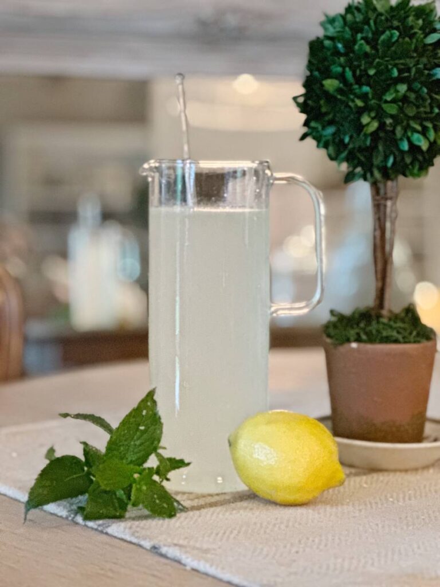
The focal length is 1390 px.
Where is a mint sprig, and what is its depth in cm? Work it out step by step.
Pixel: (113, 469)
Edge pixels: (24, 505), (180, 458)
Apparent span = sqrt((180 - 24)^2 + (505 - 458)^2) = 163 px
True span ≈ 11.2 cm
Depth = focal length * true span / apparent span = 1390 * 11.2 / 163 = 95.5 cm
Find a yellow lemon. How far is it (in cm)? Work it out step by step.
Pixel: (285, 457)
Edge pixels: (228, 438), (344, 477)
Apparent span = sqrt((344 - 228)^2 + (477 - 438)^2) = 122 px
True span ≈ 8.5 cm
Depth = focal length * true span / apparent span = 1390 * 8.5 / 122 = 96.8 cm
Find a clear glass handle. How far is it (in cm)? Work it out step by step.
Pixel: (318, 248)
Edge pixels: (303, 313), (308, 182)
Apparent span = sqrt((308 - 303)^2 + (313 - 182)^2) = 131 px
True span ≈ 10.0 cm
Depth = focal length * true span / apparent span = 1390 * 10.0 / 131 = 106.1 cm
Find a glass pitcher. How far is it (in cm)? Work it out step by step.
Pixel: (213, 305)
Edge pixels: (201, 490), (220, 162)
Apparent span = sqrt((220 - 201)^2 + (490 - 162)^2) = 329 px
True span ≈ 24.3 cm
Depth = focal length * true span / apparent span = 1390 * 24.3 / 329 = 102.7 cm
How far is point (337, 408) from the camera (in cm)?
111.6
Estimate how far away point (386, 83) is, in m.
1.057
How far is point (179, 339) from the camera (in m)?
1.029
